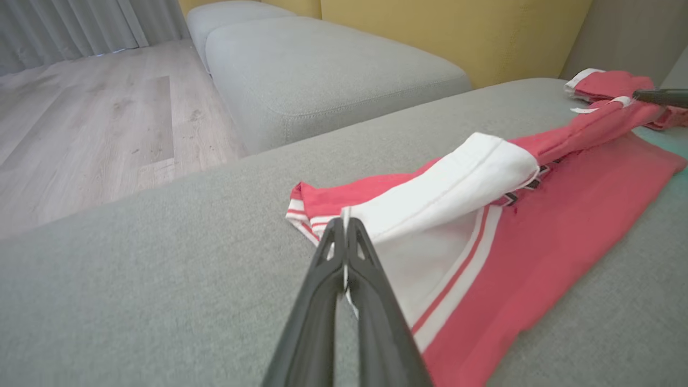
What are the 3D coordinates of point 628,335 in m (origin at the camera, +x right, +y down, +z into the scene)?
(0.185, 0.086, 0.158)

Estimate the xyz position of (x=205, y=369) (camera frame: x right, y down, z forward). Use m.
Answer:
(-0.081, 0.097, 0.150)

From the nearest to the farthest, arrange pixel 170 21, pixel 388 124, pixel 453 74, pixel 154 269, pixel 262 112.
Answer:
pixel 154 269 < pixel 388 124 < pixel 262 112 < pixel 453 74 < pixel 170 21

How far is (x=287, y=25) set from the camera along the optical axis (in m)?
1.06

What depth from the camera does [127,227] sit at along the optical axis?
245mm

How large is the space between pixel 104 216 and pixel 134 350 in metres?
0.17

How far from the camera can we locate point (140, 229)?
0.792 feet

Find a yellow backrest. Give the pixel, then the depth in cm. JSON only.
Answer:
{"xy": [457, 31], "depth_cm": 71.0}

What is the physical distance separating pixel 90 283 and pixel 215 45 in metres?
1.11

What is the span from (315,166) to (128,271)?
196 mm

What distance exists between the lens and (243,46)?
85.3 centimetres

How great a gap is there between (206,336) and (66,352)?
0.10 m

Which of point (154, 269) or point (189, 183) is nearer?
point (154, 269)

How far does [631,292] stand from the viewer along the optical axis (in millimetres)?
178

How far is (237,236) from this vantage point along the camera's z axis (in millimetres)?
222

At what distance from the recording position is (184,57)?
215.1 cm

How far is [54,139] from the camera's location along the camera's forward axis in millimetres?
1195

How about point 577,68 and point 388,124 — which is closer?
point 388,124
